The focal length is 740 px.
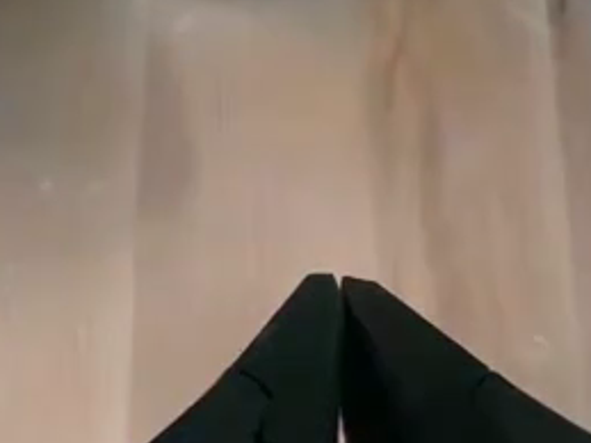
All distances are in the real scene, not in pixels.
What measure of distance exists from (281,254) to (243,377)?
7.9 cm

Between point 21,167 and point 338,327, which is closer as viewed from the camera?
point 338,327

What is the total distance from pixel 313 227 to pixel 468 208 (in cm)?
3.3

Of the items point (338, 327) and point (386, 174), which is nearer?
point (338, 327)

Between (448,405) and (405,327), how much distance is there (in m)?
0.019

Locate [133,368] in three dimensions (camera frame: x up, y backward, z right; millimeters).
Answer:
(-28, -144, -31)

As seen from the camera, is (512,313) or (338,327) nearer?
(338,327)

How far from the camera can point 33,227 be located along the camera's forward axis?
14.7cm

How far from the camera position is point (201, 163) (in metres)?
0.153

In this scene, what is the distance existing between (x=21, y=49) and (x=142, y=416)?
80 millimetres

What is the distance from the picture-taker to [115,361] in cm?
14.4

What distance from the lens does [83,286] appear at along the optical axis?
146 millimetres

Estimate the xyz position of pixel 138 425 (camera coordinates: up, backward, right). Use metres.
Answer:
(-0.039, -0.142, -0.030)

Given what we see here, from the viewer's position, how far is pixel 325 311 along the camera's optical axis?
3.57 inches

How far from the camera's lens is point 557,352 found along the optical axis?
15.3 cm

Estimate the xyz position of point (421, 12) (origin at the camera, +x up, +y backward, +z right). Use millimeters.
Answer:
(47, -165, 28)

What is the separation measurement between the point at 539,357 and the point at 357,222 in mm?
46

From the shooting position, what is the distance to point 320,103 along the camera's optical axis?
15.8 cm

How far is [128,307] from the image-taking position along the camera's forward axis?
0.146 metres

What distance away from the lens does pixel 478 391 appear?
0.071 m

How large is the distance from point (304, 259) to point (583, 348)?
0.060 meters
